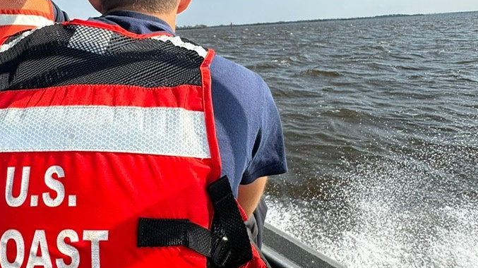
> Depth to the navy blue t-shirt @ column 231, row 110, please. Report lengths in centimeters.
76.9
